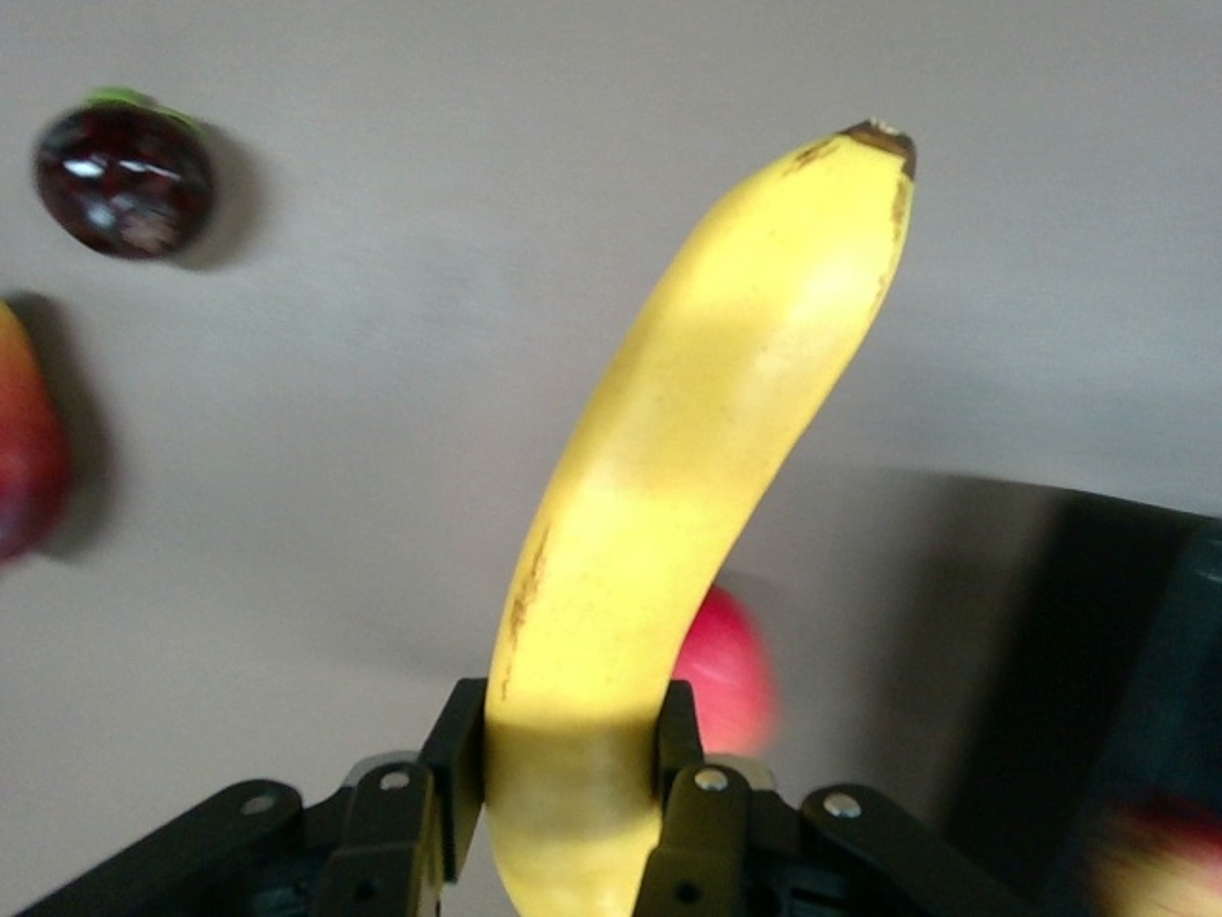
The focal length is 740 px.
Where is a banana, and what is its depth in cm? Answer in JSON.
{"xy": [757, 316], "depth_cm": 11.7}
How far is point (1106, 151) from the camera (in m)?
0.31
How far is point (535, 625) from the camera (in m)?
0.13
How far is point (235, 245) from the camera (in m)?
0.32
